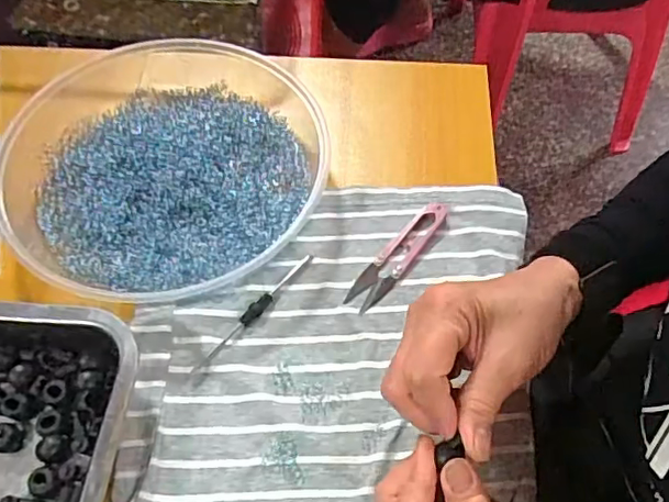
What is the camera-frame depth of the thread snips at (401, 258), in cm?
44.3
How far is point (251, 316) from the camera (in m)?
0.41
